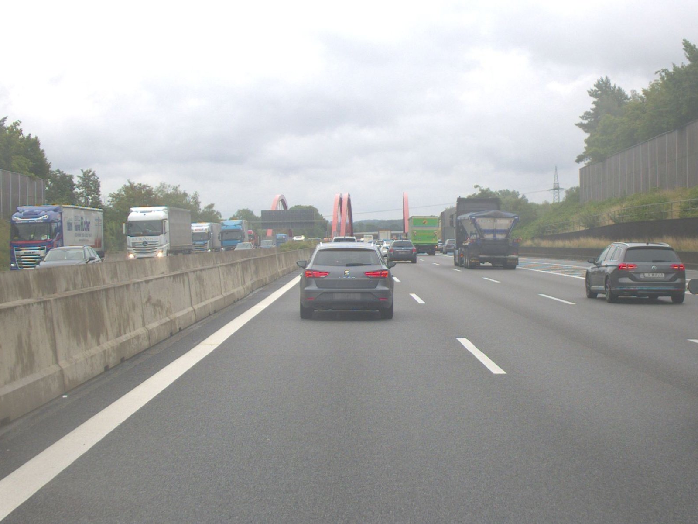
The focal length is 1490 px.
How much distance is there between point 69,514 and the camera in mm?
8254

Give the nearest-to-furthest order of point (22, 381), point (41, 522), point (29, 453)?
point (41, 522), point (29, 453), point (22, 381)

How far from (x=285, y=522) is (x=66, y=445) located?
3.45 m

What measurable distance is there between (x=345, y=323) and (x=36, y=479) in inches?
657

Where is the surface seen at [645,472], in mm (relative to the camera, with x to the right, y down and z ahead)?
(1955, 1379, 9847)

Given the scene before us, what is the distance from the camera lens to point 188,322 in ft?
76.5

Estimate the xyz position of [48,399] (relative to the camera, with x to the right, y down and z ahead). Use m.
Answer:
(-2.60, 1.18, 12.97)

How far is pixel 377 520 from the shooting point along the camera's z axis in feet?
26.6

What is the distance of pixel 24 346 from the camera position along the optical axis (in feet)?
40.7

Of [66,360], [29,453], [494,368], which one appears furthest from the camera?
[494,368]

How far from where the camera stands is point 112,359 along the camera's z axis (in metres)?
16.4

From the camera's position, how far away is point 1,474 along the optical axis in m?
9.58

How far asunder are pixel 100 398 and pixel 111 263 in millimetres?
27801

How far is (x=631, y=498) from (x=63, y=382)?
21.1 feet

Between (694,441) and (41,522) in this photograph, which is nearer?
(41,522)

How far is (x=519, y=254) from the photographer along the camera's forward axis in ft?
241

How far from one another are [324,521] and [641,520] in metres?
1.72

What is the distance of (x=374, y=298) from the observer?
25044 mm

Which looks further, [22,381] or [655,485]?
[22,381]

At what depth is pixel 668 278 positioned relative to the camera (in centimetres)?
3312

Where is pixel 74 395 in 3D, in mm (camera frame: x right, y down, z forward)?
(-2562, 1240, 13976)

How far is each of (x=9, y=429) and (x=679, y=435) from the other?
526 cm

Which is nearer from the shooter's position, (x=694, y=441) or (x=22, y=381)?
(x=694, y=441)
